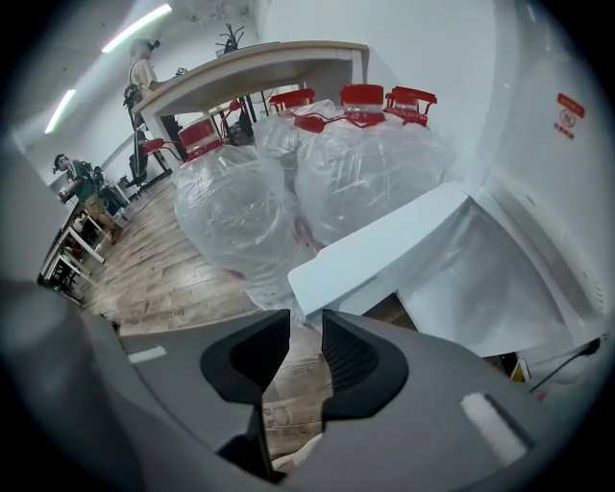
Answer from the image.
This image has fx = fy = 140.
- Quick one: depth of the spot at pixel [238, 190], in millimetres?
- Approx. 209 millimetres.
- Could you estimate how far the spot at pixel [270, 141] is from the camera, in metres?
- Approx. 0.35 metres.
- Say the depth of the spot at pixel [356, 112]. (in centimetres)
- Approx. 17 centimetres.
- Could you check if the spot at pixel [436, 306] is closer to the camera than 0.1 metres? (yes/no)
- No.
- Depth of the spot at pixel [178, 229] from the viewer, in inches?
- Approx. 34 inches.
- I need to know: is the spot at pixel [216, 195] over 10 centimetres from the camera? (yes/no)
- Yes.
